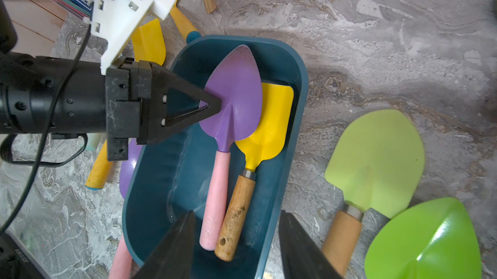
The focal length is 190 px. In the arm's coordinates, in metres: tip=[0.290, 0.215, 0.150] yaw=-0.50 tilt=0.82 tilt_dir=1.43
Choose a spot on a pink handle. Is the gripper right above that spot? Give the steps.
Pink handle: at (216, 202)
Spot straight below the gripper: (281, 196)
Offset right in the picture ≈ -0.068 m
Offset up in the picture ≈ -0.005 m
Picture right, in the arm's axes = (cos(yaw), sin(yaw)) = (cos(-0.50), sin(-0.50)) = (0.878, -0.479)
Picture up, in the arm's axes = (-sin(yaw), cos(yaw)) = (0.479, 0.878)
Move = offset right × picture right + offset up × picture up = -0.068 × (0.878, -0.479) + (-0.005) × (0.479, 0.878) = (-0.062, 0.028) m
Goal = tip + move = (0.290, 0.215) + (-0.062, 0.028) = (0.228, 0.243) m
Length of the move = √((-0.062)² + 0.028²) = 0.068 m
Lined up (within 0.02 m)? 0.068 ≥ 0.02, so no
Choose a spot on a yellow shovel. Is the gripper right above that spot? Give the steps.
Yellow shovel: at (262, 146)
Spot straight below the gripper: (281, 196)
Offset right in the picture ≈ -0.016 m
Offset up in the picture ≈ 0.053 m
Picture right, in the arm's axes = (cos(yaw), sin(yaw)) = (cos(-0.50), sin(-0.50)) = (0.878, -0.479)
Picture up, in the arm's axes = (-sin(yaw), cos(yaw)) = (0.479, 0.878)
Move = offset right × picture right + offset up × picture up = -0.016 × (0.878, -0.479) + 0.053 × (0.479, 0.878) = (0.011, 0.054) m
Goal = tip + move = (0.290, 0.215) + (0.011, 0.054) = (0.301, 0.269) m
Length of the move = √(0.011² + 0.054²) = 0.055 m
Lined up (within 0.02 m)? 0.055 ≥ 0.02, so no
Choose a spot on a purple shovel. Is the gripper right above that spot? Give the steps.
Purple shovel: at (234, 82)
Spot straight below the gripper: (281, 196)
Offset right in the picture ≈ -0.037 m
Offset up in the picture ≈ 0.119 m
Picture right, in the arm's axes = (cos(yaw), sin(yaw)) = (cos(-0.50), sin(-0.50)) = (0.878, -0.479)
Picture up, in the arm's axes = (-sin(yaw), cos(yaw)) = (0.479, 0.878)
Move = offset right × picture right + offset up × picture up = -0.037 × (0.878, -0.479) + 0.119 × (0.479, 0.878) = (0.025, 0.122) m
Goal = tip + move = (0.290, 0.215) + (0.025, 0.122) = (0.315, 0.337) m
Length of the move = √(0.025² + 0.122²) = 0.125 m
Lined up (within 0.02 m)? 0.125 ≥ 0.02, so no
